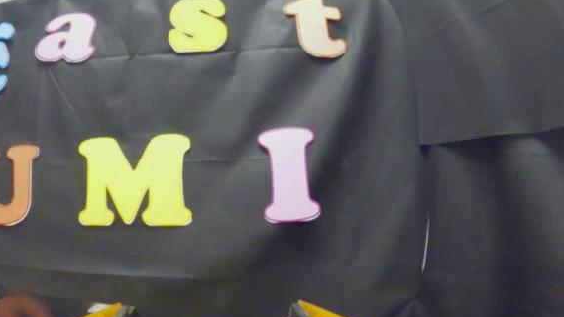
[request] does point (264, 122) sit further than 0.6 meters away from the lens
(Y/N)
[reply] Y.
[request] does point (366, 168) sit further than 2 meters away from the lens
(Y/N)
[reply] N.
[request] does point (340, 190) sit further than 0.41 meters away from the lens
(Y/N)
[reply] Y.
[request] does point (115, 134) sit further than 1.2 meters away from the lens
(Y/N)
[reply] N.
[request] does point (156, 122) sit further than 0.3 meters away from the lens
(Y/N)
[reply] Y.
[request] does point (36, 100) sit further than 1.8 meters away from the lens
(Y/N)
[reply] N.
